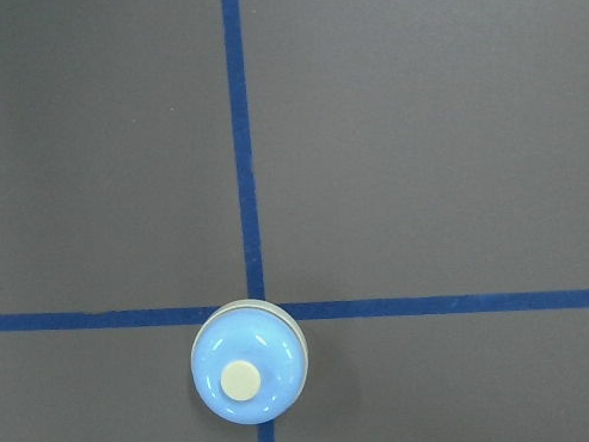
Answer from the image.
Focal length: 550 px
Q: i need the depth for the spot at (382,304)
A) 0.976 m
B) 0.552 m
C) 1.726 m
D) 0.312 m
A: D)
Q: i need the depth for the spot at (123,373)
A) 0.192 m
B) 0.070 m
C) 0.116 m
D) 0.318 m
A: D)
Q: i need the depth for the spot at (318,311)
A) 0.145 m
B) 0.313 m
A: B)
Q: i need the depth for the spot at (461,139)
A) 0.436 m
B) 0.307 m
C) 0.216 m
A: B)
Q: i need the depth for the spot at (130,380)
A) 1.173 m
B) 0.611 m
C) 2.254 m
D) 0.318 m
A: D)
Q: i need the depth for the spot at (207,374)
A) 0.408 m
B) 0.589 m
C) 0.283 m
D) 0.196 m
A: C)
